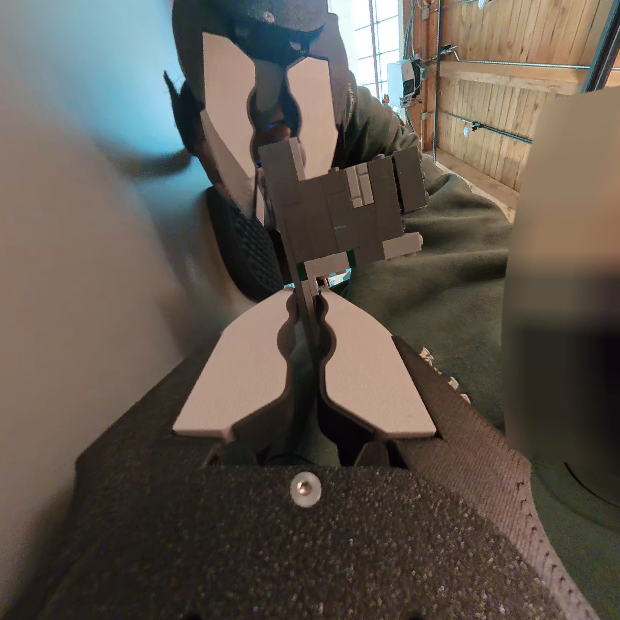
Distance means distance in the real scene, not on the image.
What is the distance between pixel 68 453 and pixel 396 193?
14.7 centimetres

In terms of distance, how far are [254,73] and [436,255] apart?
230 mm

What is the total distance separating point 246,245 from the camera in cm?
27.9

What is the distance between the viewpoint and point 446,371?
205 mm

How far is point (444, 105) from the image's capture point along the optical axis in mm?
4285

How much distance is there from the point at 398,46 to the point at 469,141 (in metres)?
1.94

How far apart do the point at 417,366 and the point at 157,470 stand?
0.07 meters

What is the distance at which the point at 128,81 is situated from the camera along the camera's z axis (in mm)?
182

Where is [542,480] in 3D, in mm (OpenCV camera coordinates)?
(143, 105, 160)

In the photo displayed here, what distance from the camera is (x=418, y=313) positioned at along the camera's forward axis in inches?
9.63

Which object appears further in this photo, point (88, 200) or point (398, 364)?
point (88, 200)

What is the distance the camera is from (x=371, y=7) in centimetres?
425.1

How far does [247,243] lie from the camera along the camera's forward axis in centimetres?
28.1

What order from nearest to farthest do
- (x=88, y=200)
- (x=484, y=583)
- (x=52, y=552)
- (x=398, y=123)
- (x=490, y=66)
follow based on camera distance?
(x=484, y=583) → (x=52, y=552) → (x=88, y=200) → (x=398, y=123) → (x=490, y=66)

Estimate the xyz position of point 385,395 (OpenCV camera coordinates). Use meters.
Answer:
(0.021, 0.024, 0.072)

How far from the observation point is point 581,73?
2179 mm

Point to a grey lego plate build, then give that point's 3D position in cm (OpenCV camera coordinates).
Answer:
(335, 214), at (1.1, -4.0, 11.0)

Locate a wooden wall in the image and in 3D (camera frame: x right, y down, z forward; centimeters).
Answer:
(503, 50), at (221.4, -297.2, 298.0)

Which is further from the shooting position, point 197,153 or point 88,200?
point 197,153
